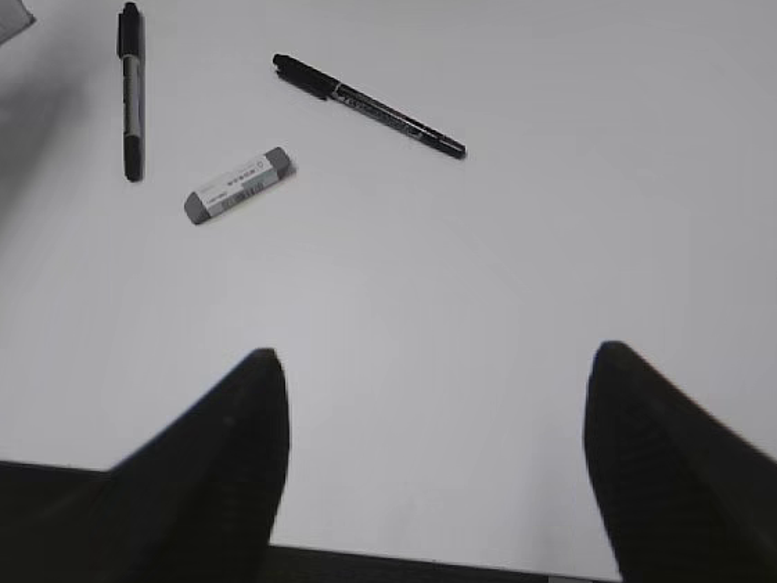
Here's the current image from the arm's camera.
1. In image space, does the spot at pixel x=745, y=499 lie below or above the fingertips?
below
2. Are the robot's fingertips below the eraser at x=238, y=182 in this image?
yes
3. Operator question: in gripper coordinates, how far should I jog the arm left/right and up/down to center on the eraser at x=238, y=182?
4.3 inches left, then 1.9 inches down
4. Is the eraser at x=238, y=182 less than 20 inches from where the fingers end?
yes
